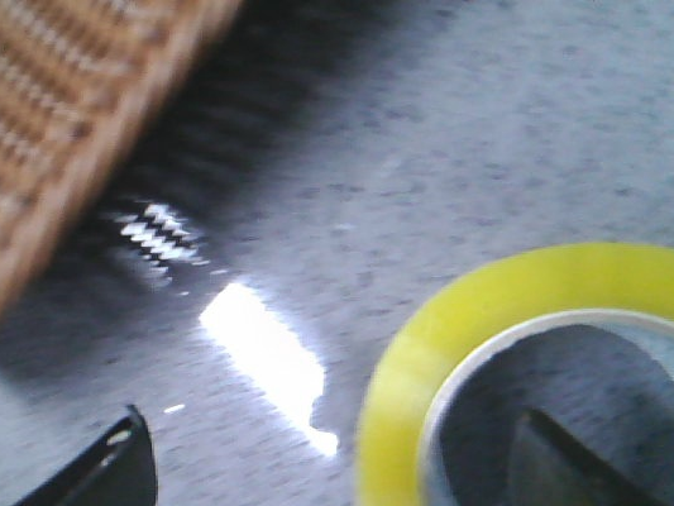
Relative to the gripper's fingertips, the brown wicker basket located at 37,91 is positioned 10.1 centimeters to the left, 5.9 centimeters up and 13.5 centimeters forward.
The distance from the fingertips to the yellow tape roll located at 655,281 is 9.0 centimeters.
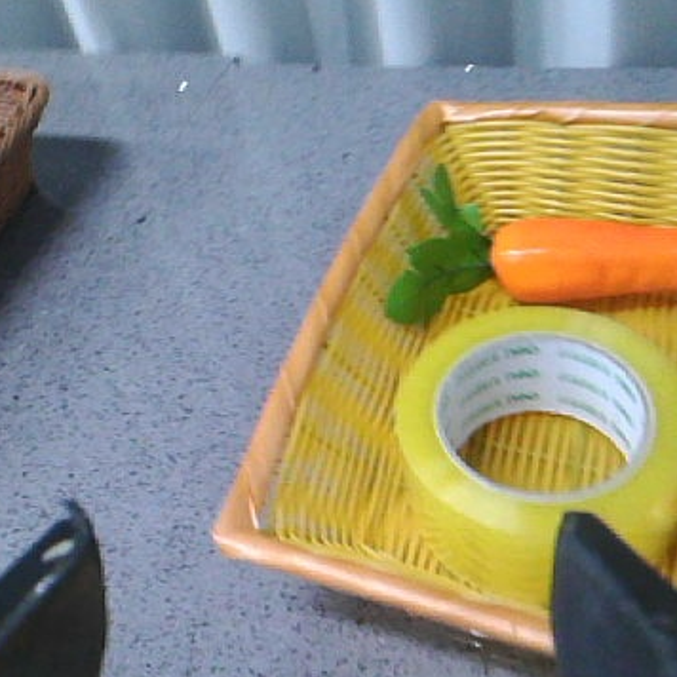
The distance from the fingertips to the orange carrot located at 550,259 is 34.4 centimeters.
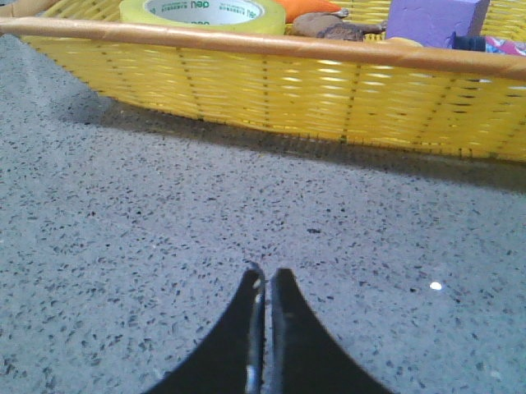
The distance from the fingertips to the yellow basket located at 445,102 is 13.9 centimeters.
